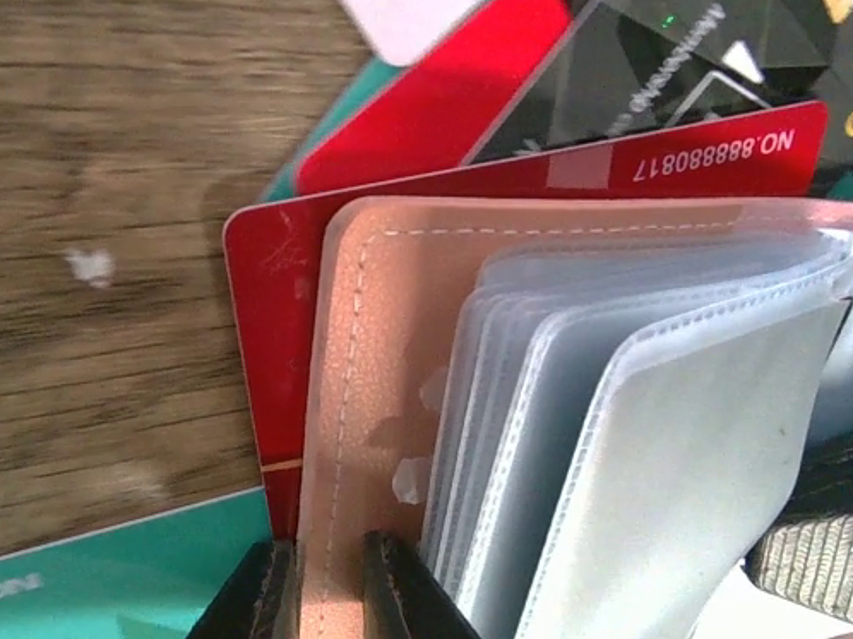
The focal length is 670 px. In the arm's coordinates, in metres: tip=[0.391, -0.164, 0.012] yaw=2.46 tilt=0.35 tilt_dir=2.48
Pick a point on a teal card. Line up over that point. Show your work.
Teal card: pixel (67, 626)
Going straight down, the gripper lands at: (331, 577)
Error right in the image ≈ -0.036 m
Error up in the image ≈ 0.000 m
Image right, in the arm's axes = (cos(yaw), sin(yaw)) = (cos(2.46), sin(2.46)) = (-0.777, 0.630)
Image up, in the arm's axes = (-sin(yaw), cos(yaw)) = (-0.630, -0.777)
Move = error right · image right + error up · image up = -0.036 · (-0.777, 0.630) + 0.000 · (-0.630, -0.777) = (0.028, -0.023) m
Goal = tip + move = (0.391, -0.164) + (0.028, -0.023) = (0.419, -0.187) m
Distance to move = √(0.028² + (-0.023)²) = 0.036 m
Already lined up (within 0.02 m)? 0.036 ≥ 0.02, so no
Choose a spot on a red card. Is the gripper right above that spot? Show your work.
Red card: pixel (420, 129)
Going straight down, the gripper lands at: (331, 577)
Error right in the image ≈ 0.012 m
Error up in the image ≈ 0.060 m
Image right, in the arm's axes = (cos(yaw), sin(yaw)) = (cos(2.46), sin(2.46)) = (-0.777, 0.630)
Image up, in the arm's axes = (-sin(yaw), cos(yaw)) = (-0.630, -0.777)
Move = error right · image right + error up · image up = 0.012 · (-0.777, 0.630) + 0.060 · (-0.630, -0.777) = (-0.047, -0.039) m
Goal = tip + move = (0.391, -0.164) + (-0.047, -0.039) = (0.344, -0.203) m
Distance to move = √((-0.047)² + (-0.039)²) = 0.061 m
Lined up (within 0.02 m)? 0.061 ≥ 0.02, so no
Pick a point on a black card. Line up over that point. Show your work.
Black card: pixel (733, 14)
Going straight down, the gripper lands at: (331, 577)
Error right in the image ≈ 0.055 m
Error up in the image ≈ 0.072 m
Image right, in the arm's axes = (cos(yaw), sin(yaw)) = (cos(2.46), sin(2.46)) = (-0.777, 0.630)
Image up, in the arm's axes = (-sin(yaw), cos(yaw)) = (-0.630, -0.777)
Move = error right · image right + error up · image up = 0.055 · (-0.777, 0.630) + 0.072 · (-0.630, -0.777) = (-0.088, -0.021) m
Goal = tip + move = (0.391, -0.164) + (-0.088, -0.021) = (0.303, -0.185) m
Distance to move = √((-0.088)² + (-0.021)²) = 0.090 m
Already lined up (within 0.02 m)? 0.090 ≥ 0.02, so no
